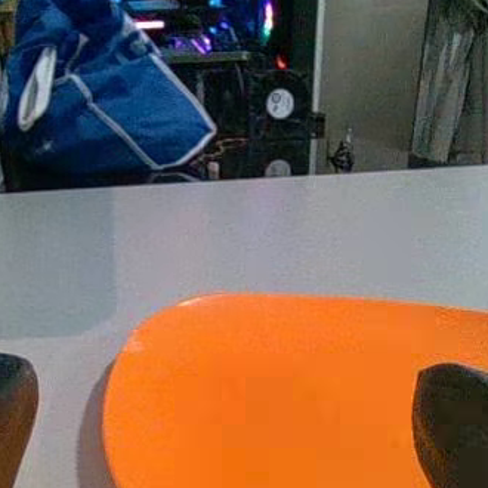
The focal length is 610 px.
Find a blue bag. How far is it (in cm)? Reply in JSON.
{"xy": [93, 104], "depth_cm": 77.7}
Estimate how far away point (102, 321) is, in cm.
34.3
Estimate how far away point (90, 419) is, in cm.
25.1
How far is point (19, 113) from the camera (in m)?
0.726
